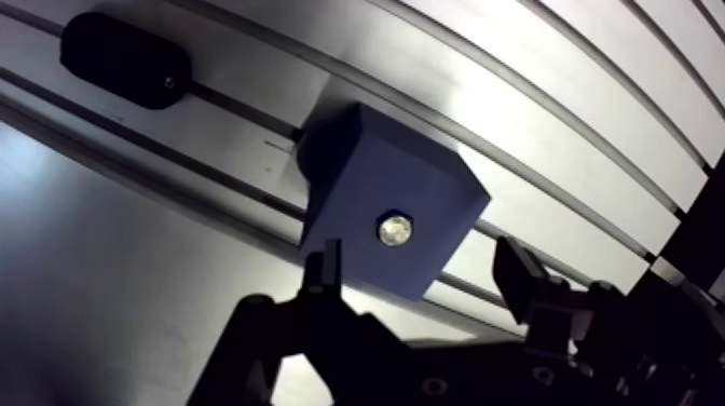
* **viewer distance to pixel (518, 114):** 25.2 cm
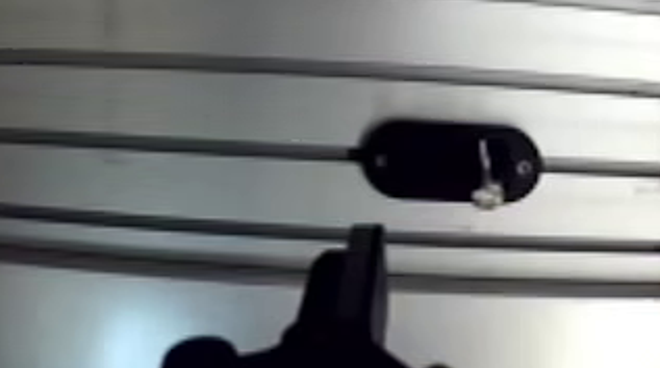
* **viewer distance to the black holder at (417, 159):** 45.4 cm
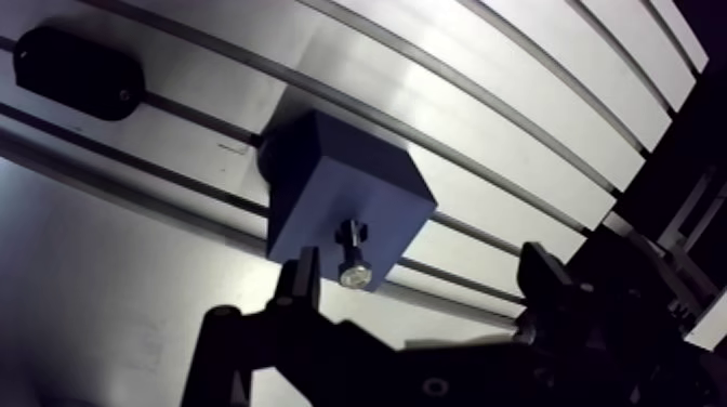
* **viewer distance to the blue block at (329, 178):** 21.5 cm
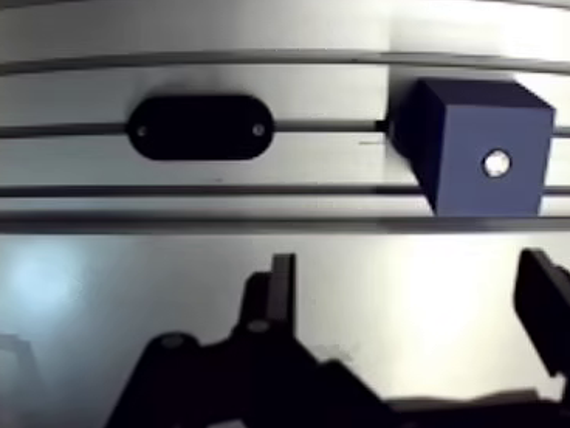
* **viewer distance to the bolt at (497, 160):** 35.5 cm
